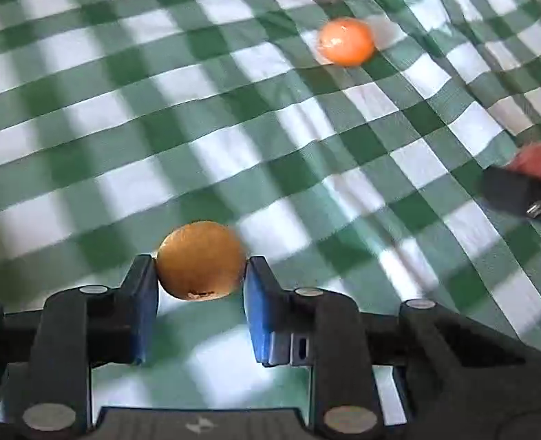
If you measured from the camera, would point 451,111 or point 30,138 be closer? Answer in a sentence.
Pretty sure it's point 30,138.

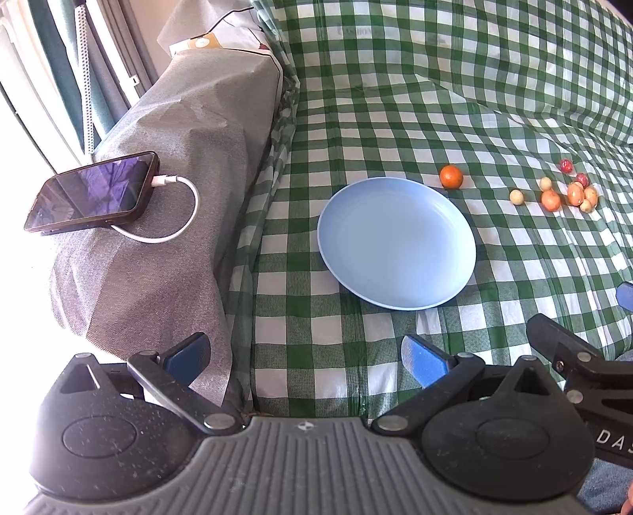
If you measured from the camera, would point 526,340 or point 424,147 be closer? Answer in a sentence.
Pretty sure it's point 526,340.

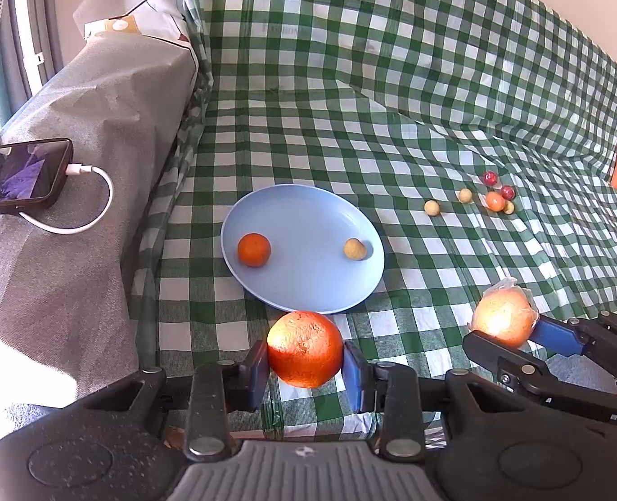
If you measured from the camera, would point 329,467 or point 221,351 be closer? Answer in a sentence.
Pretty sure it's point 329,467.

